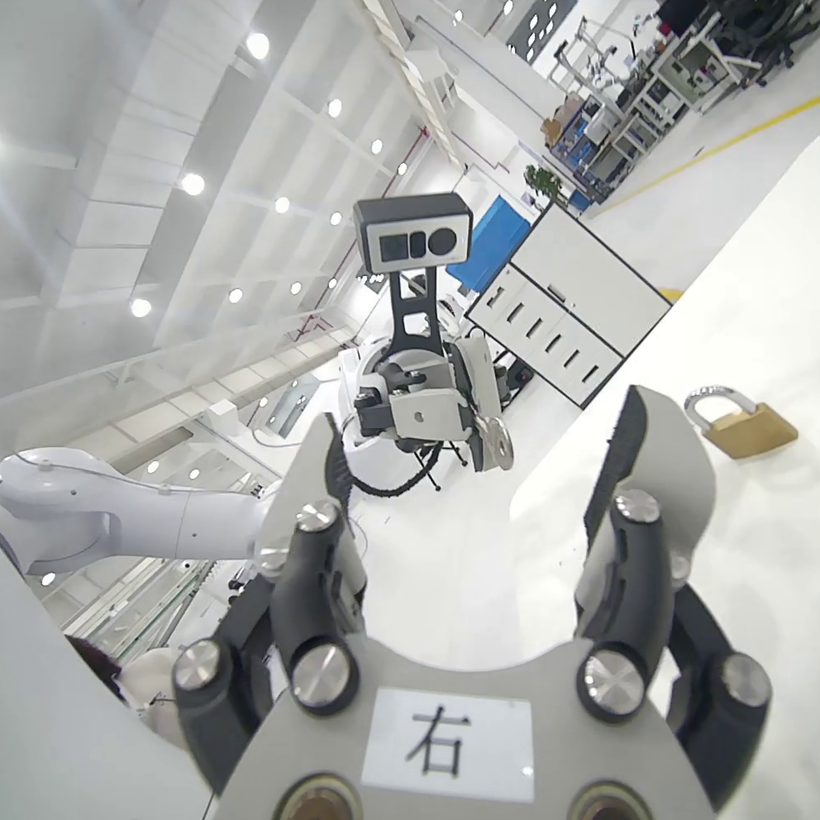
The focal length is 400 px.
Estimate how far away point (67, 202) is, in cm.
251.1
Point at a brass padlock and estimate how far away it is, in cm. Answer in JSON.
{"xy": [748, 427], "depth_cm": 24.6}
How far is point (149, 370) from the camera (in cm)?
421.3
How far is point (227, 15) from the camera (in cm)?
262.6
